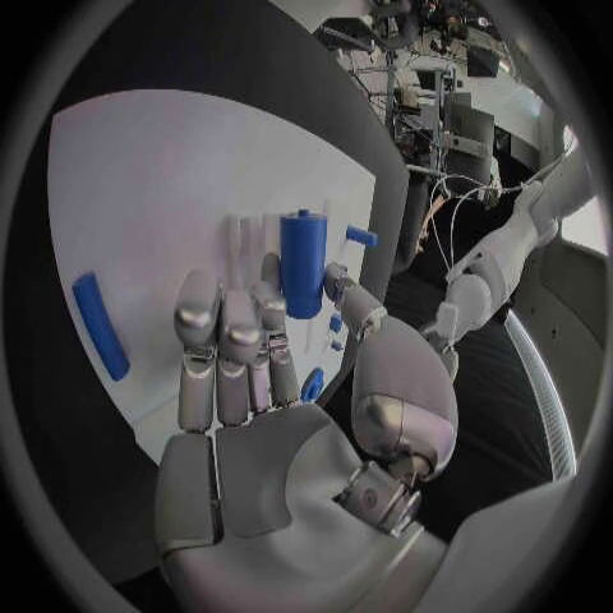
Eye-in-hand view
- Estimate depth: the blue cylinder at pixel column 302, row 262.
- 11.5 cm or so.
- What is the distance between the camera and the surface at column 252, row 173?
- The camera is 10.7 cm from the surface at column 252, row 173.
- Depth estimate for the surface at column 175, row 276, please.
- The camera is 9.1 cm from the surface at column 175, row 276.
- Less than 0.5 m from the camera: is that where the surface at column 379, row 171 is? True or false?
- True.
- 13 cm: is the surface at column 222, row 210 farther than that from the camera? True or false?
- False.
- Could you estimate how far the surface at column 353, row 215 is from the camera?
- I'd say 23.7 cm.
